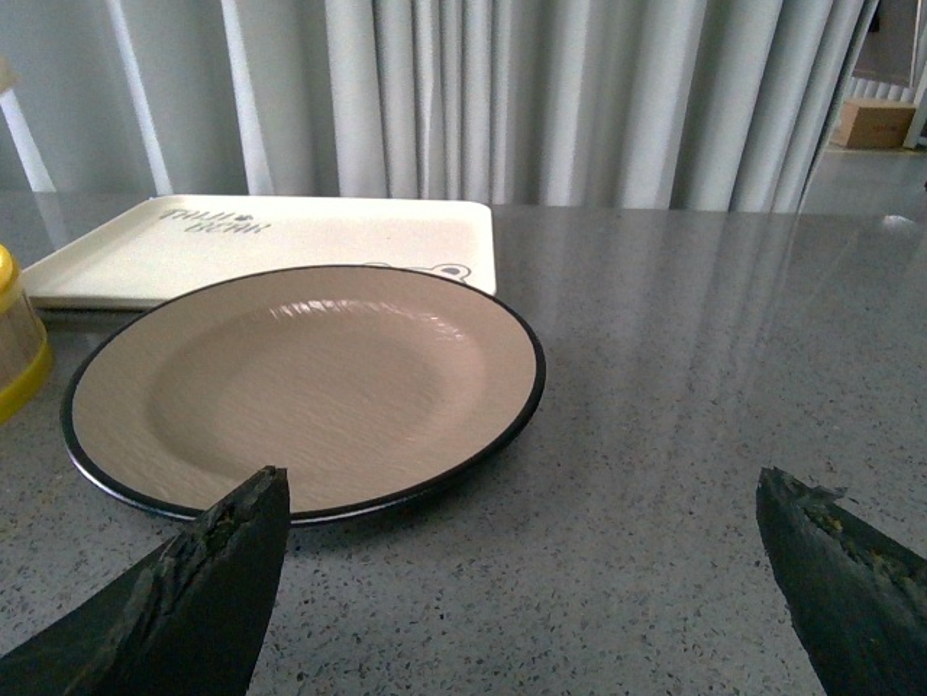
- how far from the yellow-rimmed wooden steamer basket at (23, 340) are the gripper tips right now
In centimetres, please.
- The yellow-rimmed wooden steamer basket at (23, 340) is 35.2 centimetres away.
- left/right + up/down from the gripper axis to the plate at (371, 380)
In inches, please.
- The in-plane displacement from the gripper axis to the plate at (371, 380) amounts to 2.4 inches to the left and 4.1 inches down.
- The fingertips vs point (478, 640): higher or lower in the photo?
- The fingertips are higher in the photo.
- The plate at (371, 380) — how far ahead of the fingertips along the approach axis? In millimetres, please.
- 197 millimetres ahead.
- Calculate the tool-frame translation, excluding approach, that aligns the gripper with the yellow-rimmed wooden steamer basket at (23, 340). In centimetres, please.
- Aligning the claw with the yellow-rimmed wooden steamer basket at (23, 340) in the gripper's own frame takes 26.4 centimetres to the left and 8.9 centimetres down.
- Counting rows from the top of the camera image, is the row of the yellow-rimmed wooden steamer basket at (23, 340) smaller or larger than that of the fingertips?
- The row number is smaller for the yellow-rimmed wooden steamer basket at (23, 340).
